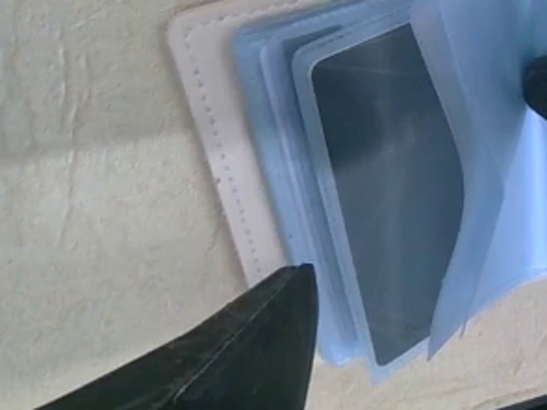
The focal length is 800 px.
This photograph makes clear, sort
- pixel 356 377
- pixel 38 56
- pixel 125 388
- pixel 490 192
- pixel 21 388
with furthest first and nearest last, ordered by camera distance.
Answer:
1. pixel 356 377
2. pixel 21 388
3. pixel 490 192
4. pixel 38 56
5. pixel 125 388

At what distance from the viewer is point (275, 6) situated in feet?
0.561

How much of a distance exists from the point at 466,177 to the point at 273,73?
0.054 meters

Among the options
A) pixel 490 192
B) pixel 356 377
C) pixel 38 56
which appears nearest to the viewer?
pixel 38 56

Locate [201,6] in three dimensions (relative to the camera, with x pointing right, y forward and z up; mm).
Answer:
(-14, 169, 41)

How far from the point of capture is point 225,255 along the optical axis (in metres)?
0.205

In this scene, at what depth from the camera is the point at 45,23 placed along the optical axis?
16.7 centimetres

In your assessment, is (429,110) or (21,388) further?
(21,388)

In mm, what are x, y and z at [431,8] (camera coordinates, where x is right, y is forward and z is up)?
(34, 168, 42)

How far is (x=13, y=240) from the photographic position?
0.194 meters

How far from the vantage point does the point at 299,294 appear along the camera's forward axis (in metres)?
0.133

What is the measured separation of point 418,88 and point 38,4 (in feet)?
0.259

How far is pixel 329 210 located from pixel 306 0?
5.3 centimetres

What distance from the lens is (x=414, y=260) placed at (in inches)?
8.18

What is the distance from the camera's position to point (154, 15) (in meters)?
0.170

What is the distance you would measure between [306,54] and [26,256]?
77 millimetres

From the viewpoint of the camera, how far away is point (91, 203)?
0.191m

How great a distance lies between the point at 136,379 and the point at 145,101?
0.092 metres

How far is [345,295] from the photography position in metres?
0.214

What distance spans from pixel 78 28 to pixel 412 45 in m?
0.068

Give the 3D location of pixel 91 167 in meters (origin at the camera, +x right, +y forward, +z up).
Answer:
(-0.037, 0.186, 0.008)

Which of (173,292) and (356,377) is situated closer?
(173,292)
